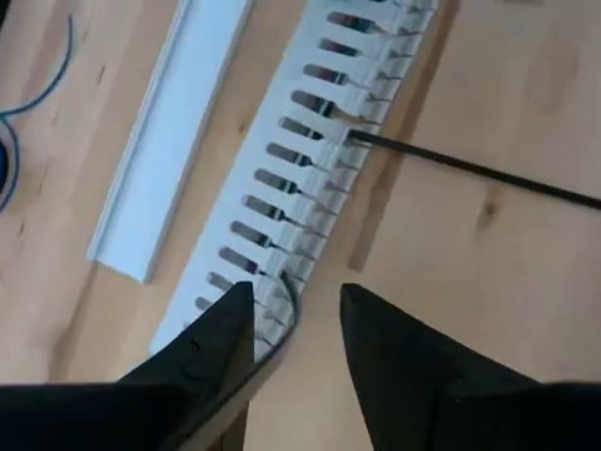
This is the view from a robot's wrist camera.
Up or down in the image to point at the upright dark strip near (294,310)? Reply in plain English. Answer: In this camera frame, the fingers aim at the upright dark strip near (294,310) once they move down.
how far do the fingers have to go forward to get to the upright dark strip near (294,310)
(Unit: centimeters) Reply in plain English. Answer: In the pointing direction, the distance still to close between the jaws and the upright dark strip near (294,310) is 11.2 cm.
